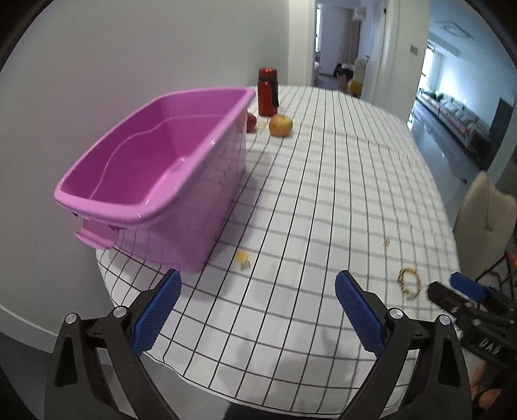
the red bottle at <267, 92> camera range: 587mm.
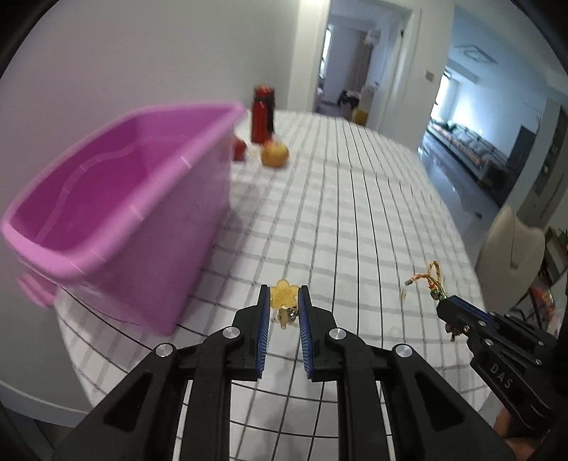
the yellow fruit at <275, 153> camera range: 500mm.
